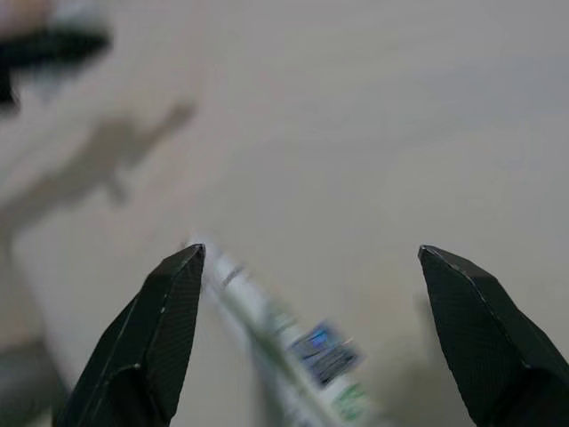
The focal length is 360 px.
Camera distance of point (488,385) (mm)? 74mm
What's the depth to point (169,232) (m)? 0.230m
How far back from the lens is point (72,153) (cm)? 33.0cm
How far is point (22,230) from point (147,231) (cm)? 12.5cm
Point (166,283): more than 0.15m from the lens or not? no
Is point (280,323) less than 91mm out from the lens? no
